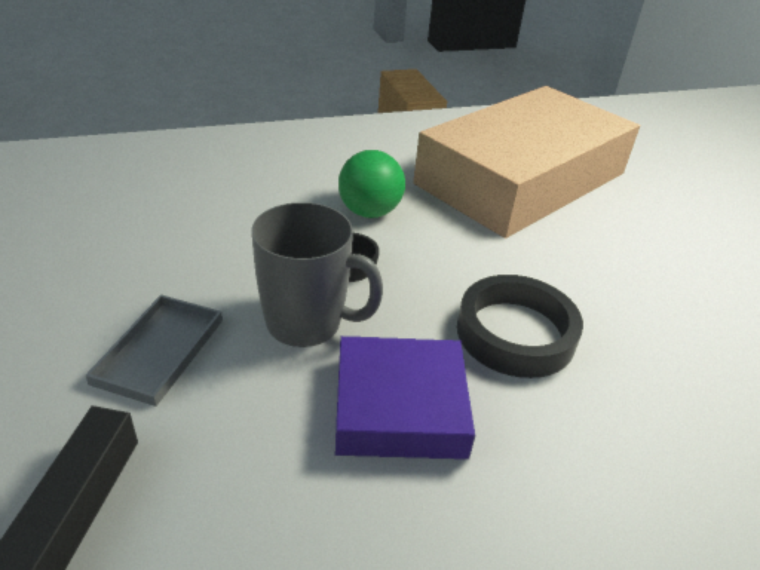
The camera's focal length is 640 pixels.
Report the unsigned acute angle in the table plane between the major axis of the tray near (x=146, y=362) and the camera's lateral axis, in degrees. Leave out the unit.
72
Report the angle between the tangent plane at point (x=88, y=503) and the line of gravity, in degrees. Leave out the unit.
0
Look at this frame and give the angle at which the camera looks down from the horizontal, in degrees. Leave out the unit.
39
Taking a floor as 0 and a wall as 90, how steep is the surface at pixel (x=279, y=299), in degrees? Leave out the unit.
87
